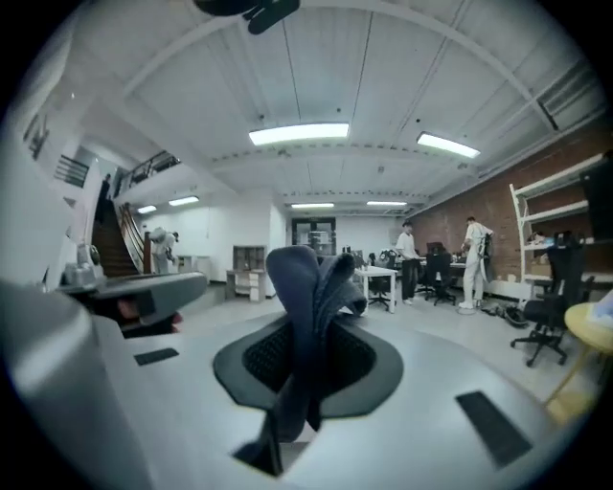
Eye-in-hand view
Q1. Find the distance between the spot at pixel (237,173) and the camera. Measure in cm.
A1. That's 292.6 centimetres.

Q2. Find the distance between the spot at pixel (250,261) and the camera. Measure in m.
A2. About 3.320 metres from the camera.

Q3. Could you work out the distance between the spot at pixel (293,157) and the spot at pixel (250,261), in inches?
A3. 98.8 inches

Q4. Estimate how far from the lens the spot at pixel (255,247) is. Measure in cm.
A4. Roughly 335.3 centimetres from the viewpoint.

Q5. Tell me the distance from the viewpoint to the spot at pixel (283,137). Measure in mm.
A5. It's 1523 millimetres away.

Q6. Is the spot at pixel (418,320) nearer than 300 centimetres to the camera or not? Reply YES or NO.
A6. YES

